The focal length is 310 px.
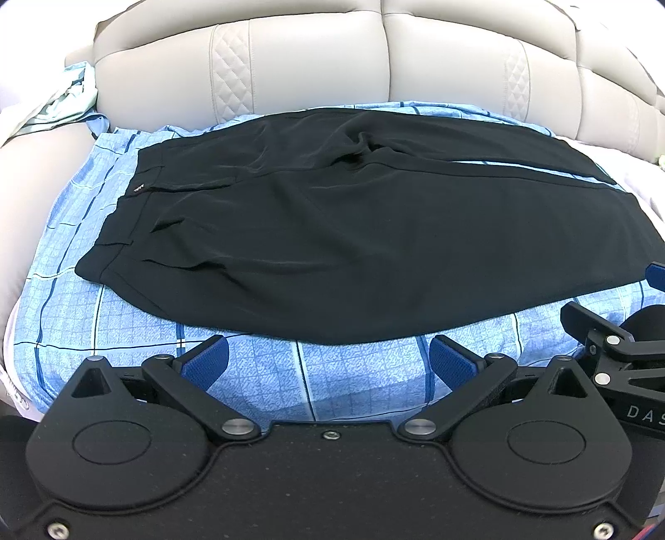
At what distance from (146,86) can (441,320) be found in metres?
0.689

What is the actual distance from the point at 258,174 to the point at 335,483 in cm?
35.2

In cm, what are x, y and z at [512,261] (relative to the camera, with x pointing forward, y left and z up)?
(29.2, -19.4, 0.0)

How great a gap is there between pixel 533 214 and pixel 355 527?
0.408 metres

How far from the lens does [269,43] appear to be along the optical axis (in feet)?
1.624

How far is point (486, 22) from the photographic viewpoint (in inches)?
20.08

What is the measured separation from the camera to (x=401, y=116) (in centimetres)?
49.9

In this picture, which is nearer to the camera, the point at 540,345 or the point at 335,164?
the point at 540,345

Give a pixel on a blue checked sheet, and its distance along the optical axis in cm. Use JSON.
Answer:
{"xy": [258, 374], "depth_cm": 23.1}

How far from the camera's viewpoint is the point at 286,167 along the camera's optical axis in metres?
0.359

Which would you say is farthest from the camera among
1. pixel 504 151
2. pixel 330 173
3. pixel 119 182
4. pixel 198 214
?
pixel 504 151

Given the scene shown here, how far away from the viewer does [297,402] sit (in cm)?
22.6

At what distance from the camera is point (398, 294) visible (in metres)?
0.266

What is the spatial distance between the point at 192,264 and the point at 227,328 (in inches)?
2.91

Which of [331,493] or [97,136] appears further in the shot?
[97,136]

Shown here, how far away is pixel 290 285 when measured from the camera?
267 mm

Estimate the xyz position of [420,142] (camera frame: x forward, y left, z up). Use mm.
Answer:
(434, -136, 181)

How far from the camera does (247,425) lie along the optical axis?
0.060m
